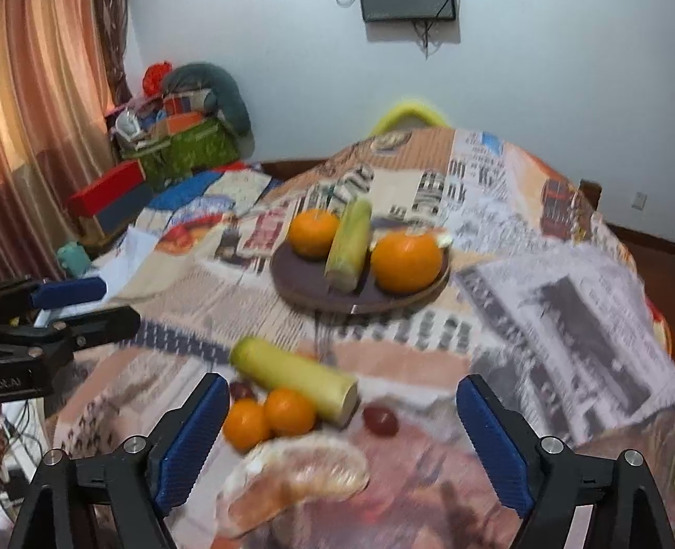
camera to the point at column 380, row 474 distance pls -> Approximately 17.2 centimetres
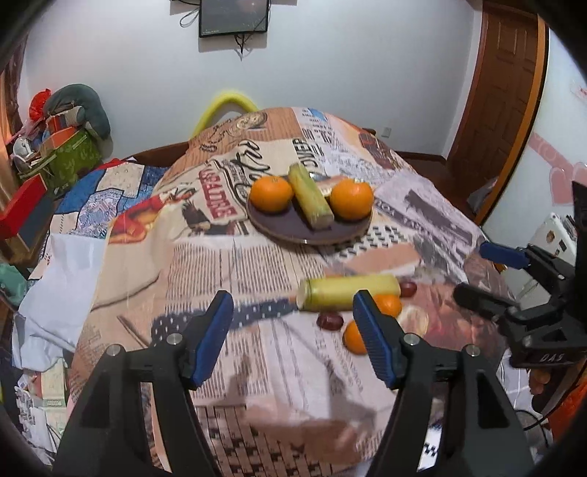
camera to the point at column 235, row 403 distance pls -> Approximately 15.0 centimetres
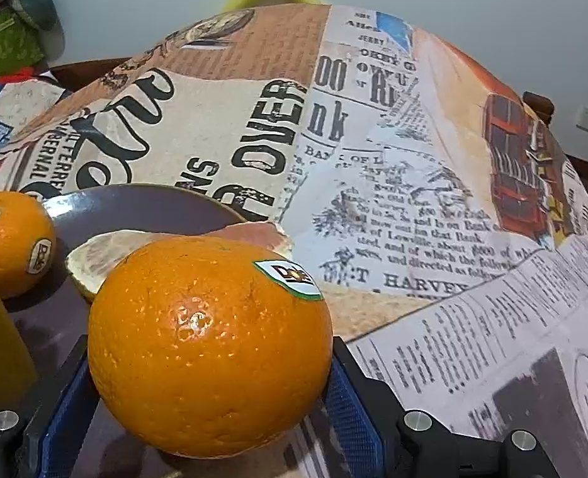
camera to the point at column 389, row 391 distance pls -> Approximately 8.8 centimetres
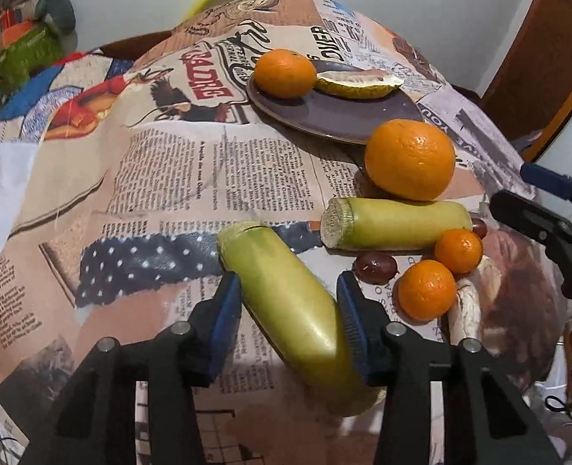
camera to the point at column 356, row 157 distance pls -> Approximately 21.8 centimetres
